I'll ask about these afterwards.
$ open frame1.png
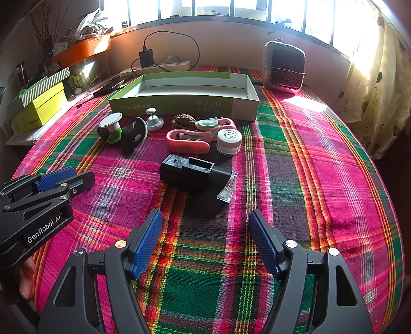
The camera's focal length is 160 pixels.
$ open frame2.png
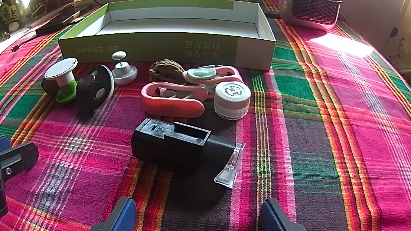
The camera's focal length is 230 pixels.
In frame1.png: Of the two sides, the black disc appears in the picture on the left.
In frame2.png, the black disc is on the left.
